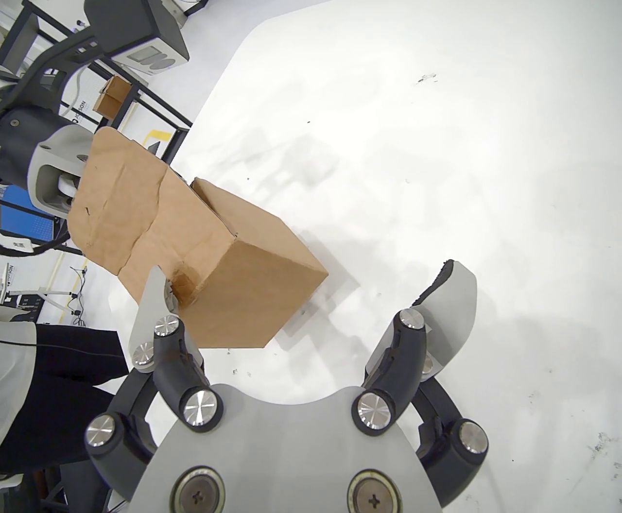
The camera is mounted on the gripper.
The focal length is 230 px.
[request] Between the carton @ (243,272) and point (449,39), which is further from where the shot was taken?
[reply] Point (449,39).
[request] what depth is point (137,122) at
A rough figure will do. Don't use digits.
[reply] Two hundred forty centimetres.
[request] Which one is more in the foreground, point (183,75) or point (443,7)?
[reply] Point (443,7).
